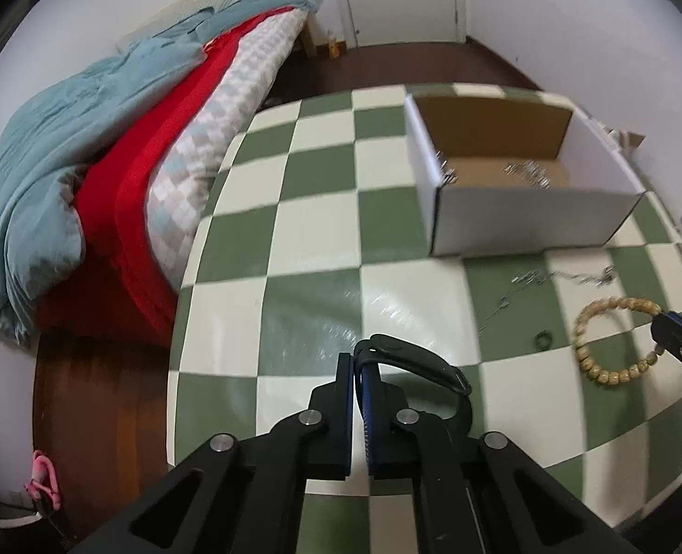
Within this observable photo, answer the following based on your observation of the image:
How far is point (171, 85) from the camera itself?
0.458 m

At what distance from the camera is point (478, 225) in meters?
0.165

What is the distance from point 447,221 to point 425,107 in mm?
117

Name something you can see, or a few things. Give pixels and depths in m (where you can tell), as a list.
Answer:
- green-and-cream checked table (306, 250): 0.223 m
- black band (427, 366)
- bed (121, 134)

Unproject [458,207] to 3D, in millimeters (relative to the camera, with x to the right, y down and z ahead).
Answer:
(68, -41, 153)

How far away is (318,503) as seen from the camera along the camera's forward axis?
134 millimetres

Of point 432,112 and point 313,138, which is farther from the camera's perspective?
point 313,138

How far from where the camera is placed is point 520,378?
146 millimetres

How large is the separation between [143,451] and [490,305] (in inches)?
36.82

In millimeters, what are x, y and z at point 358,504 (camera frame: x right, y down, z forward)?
(9, 136, 130)

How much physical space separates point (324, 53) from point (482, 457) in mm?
2326

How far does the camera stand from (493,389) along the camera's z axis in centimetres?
14.8

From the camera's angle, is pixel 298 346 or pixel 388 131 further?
pixel 388 131

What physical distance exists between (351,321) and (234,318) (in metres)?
0.091

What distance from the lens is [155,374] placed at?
67.9 cm

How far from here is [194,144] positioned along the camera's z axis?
1.132ft

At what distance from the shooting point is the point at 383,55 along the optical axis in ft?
4.733

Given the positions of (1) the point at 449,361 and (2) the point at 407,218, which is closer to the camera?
(1) the point at 449,361
